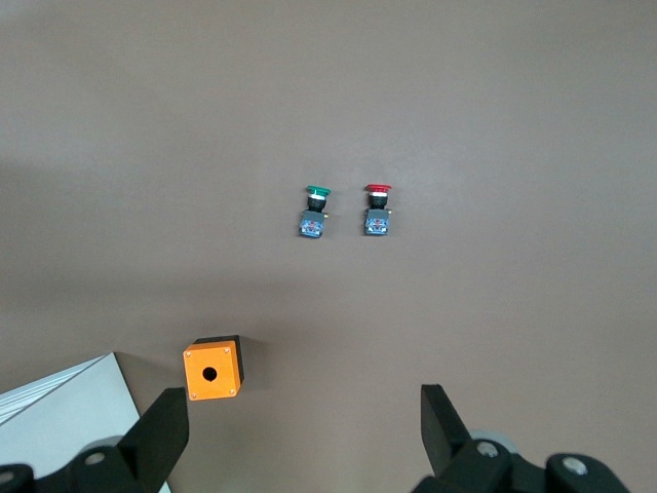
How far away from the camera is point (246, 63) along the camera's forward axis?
0.622 m

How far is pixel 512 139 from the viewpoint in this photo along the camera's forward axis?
633mm

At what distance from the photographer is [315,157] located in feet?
2.084

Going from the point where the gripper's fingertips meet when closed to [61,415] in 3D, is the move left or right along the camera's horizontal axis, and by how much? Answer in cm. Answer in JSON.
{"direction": "left", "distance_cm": 32.9}

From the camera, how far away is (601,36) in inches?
24.38

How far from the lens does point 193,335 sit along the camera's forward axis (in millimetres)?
657

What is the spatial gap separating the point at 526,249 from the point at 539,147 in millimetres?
165

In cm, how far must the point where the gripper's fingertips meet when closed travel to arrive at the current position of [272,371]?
52.7

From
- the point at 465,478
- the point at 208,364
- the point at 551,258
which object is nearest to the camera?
the point at 465,478

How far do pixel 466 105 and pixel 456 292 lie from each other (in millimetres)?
301

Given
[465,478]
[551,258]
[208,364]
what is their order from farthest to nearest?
[551,258]
[208,364]
[465,478]

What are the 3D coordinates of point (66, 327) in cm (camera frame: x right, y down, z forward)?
(-44.0, 13.1, 65.5)

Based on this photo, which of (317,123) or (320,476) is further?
(320,476)

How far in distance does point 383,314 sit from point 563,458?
0.560 metres

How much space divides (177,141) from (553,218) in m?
0.621

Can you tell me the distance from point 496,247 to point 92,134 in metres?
0.676

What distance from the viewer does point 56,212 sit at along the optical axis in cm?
64.0

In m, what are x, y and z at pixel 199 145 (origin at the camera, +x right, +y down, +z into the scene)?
(-0.210, -0.164, 0.633)

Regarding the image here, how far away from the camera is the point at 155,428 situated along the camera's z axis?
0.122 metres

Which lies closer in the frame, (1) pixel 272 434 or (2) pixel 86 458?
(2) pixel 86 458

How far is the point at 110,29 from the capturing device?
0.617 meters

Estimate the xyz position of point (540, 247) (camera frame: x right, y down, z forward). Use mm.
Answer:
(344, -2, 647)

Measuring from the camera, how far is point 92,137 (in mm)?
631

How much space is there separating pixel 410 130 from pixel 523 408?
19.76 inches

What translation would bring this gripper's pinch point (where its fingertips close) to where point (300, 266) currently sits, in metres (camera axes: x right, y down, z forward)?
(-0.039, -0.030, 0.485)

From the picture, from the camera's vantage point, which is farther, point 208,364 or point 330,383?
point 330,383

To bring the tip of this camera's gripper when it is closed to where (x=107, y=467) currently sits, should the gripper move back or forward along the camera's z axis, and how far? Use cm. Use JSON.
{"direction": "back", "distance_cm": 6.4}
